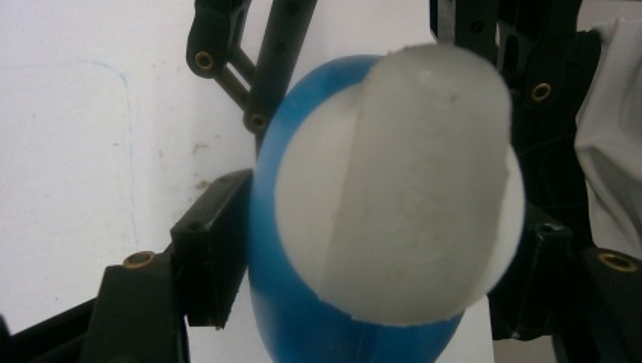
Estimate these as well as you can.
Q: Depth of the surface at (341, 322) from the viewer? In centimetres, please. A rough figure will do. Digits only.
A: 8
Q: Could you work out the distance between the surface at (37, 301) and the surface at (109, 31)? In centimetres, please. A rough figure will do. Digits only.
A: 24
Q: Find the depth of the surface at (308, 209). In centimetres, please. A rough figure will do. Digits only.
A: 7
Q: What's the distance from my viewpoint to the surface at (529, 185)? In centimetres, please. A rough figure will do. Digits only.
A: 41
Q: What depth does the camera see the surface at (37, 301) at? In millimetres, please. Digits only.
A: 271
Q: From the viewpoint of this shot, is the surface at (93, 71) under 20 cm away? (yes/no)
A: No.
